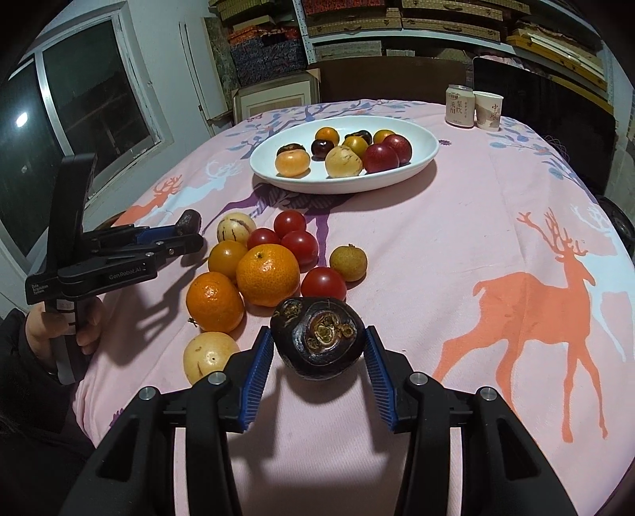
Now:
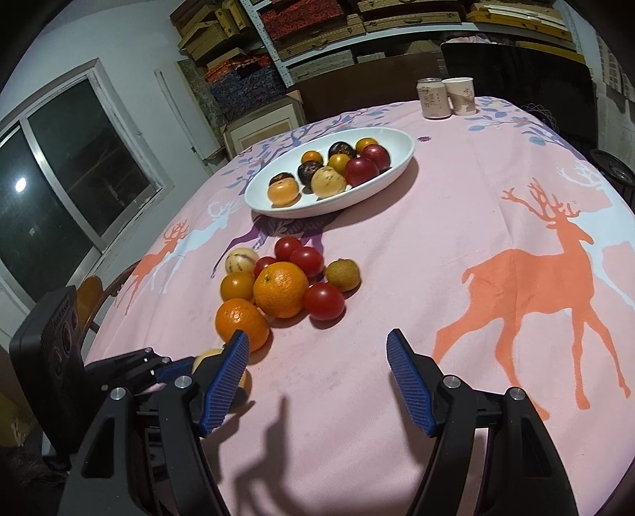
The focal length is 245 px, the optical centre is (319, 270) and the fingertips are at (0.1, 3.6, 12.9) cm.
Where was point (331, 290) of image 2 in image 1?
[333, 277]
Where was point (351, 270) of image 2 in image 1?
[358, 261]
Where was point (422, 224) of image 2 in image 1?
[437, 226]
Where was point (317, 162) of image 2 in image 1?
[329, 141]
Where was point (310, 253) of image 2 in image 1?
[305, 239]
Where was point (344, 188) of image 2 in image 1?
[359, 172]
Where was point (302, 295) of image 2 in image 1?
[295, 281]
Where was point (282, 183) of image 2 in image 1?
[293, 154]
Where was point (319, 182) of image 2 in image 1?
[335, 160]
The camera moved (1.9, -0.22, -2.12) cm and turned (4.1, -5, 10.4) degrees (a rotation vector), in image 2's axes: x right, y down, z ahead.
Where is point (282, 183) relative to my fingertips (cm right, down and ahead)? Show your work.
In image 1: (293, 154)
Lens distortion: too large to triangulate
Depth by eye ~ 30.8 cm
Right of the camera ~ -4.8 cm
Down from the camera ~ -11.5 cm
Offset = (right, down, depth) - fingertips = (-4.8, -11.5, 30.8) - (0.1, 3.6, 12.9) = (-4.9, -15.1, 17.9) cm
Between the fingers? no
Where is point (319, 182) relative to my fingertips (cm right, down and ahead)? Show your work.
In image 1: (335, 160)
Lens distortion: small
Without the rotation = (335, 160) rotated by (-4.1, 5, -10.4) degrees = (338, 177)
Parallax in x = 338 - 319 = 19 px
Pixels from centre = 338 - 319 = 19 px
Depth = (focal length * move right - pixels from centre * move ahead) / parallax = (245 * 1.9 - 19 * (-2.12)) / 19 = (465.5 - (-40.28)) / 19 = 505.78 / 19 = 26.6 cm
Right of the camera ~ 0.0 cm
Down from the camera ~ -10.0 cm
Offset = (right, down, depth) - fingertips = (0.0, -10.0, 26.6) - (0.1, 3.6, 12.9) = (-0.1, -13.6, 13.7) cm
Between the fingers? no
